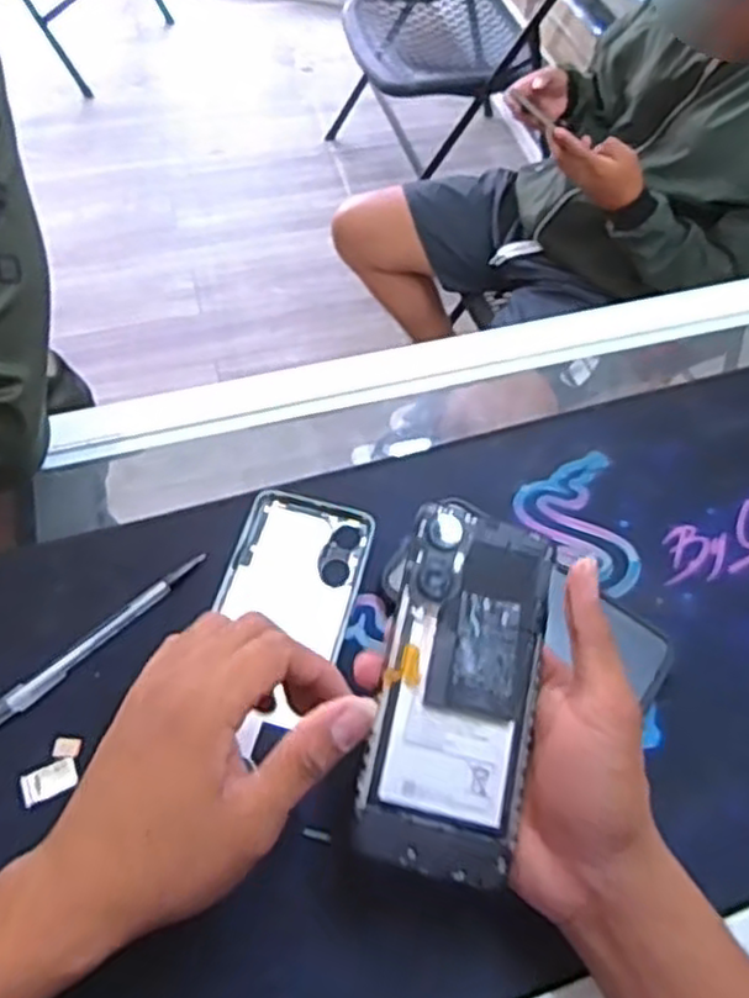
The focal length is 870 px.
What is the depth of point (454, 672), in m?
0.40
